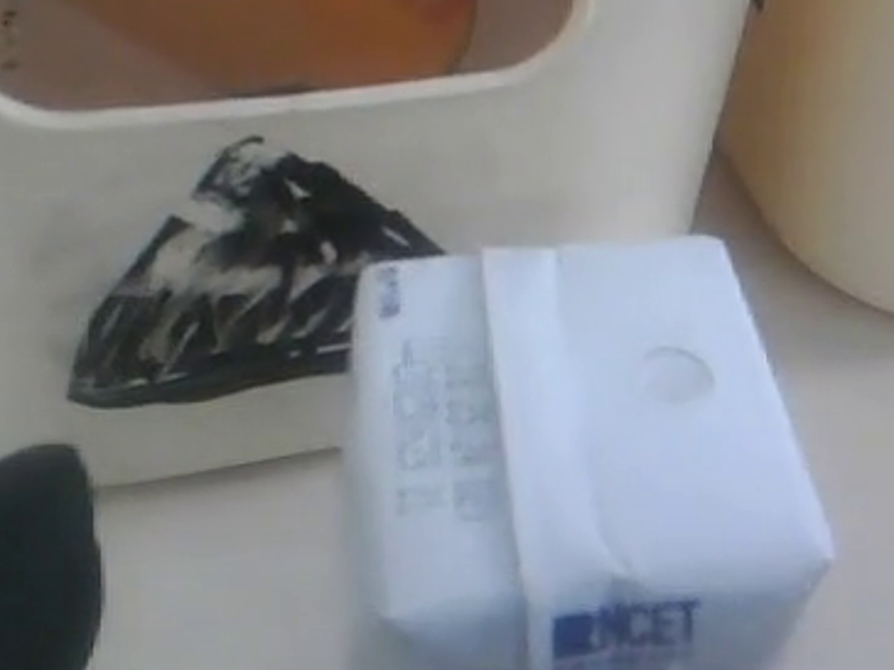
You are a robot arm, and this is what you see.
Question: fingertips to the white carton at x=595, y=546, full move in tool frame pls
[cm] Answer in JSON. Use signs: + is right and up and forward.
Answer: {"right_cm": -0.3, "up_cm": 1.0, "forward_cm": -0.9}

